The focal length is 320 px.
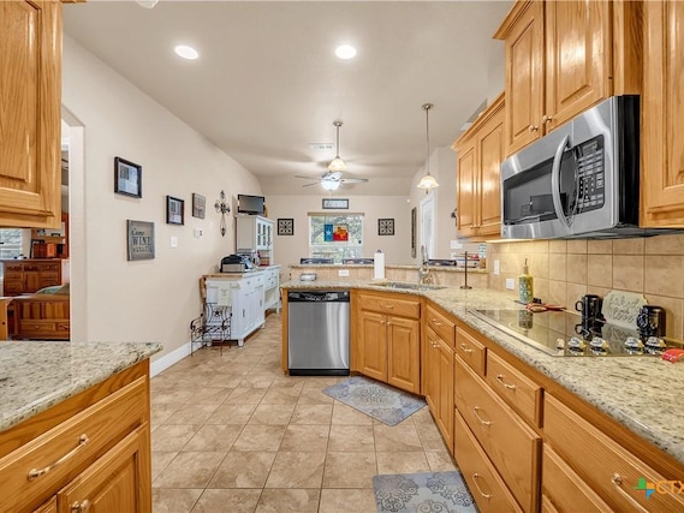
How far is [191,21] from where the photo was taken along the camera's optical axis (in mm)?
2203

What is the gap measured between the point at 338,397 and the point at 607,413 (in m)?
2.28

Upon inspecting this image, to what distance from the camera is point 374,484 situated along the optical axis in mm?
1680

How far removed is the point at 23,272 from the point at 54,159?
20.5 ft

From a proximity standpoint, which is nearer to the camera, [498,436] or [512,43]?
[498,436]

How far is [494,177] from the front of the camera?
203 centimetres

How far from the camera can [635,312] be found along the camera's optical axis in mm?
1249

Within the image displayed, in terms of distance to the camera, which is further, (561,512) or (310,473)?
(310,473)

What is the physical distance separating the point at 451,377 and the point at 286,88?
2.87m

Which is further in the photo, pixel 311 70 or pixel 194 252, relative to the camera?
pixel 194 252

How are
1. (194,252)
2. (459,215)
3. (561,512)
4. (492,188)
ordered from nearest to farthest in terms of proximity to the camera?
(561,512), (492,188), (459,215), (194,252)

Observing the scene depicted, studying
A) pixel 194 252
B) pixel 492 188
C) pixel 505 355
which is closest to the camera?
pixel 505 355

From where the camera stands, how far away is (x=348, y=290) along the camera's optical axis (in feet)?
10.1

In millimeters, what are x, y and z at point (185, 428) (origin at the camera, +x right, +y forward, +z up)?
(-1083, 2276, -1196)

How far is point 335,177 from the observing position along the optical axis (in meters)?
5.16

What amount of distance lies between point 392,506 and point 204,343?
3393 millimetres

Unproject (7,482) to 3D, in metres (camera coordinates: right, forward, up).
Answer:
(-0.68, 0.68, -0.46)

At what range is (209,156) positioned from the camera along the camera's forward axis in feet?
15.2

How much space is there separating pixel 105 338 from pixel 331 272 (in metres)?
2.13

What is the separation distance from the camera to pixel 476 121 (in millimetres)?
2202

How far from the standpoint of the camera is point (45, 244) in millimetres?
5926

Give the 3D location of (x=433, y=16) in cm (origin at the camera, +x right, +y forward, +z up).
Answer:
(61, 211, 159)

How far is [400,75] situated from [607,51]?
2077 mm
